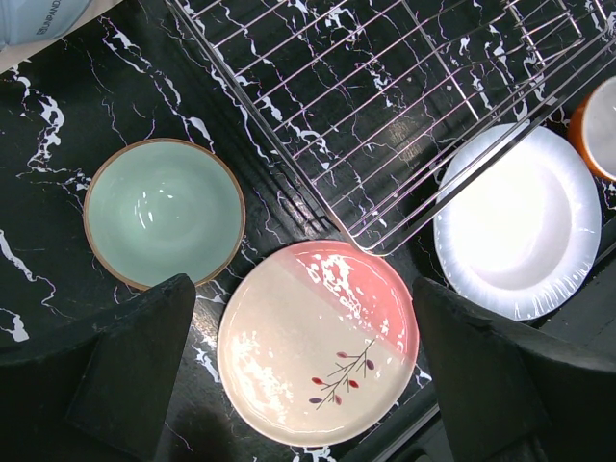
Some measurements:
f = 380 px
What's the 3D distance the point at (333, 251) to the point at (296, 252), in cm? Use a full sentence. Answer: In the real scene, the point at (333, 251) and the point at (296, 252) are separated by 3.8 cm, point to point.
camera to the point at (296, 252) distance pls
[cm] Use a full sentence. Answer: The z-distance from the camera to the point at (296, 252) is 36.8 cm.
Relative to the camera, is the point at (206, 99) nearer than the point at (98, 419)? Answer yes or no. Answer: No.
is the camera less than 70 cm away from the point at (94, 281)
Answer yes or no. Answer: Yes.
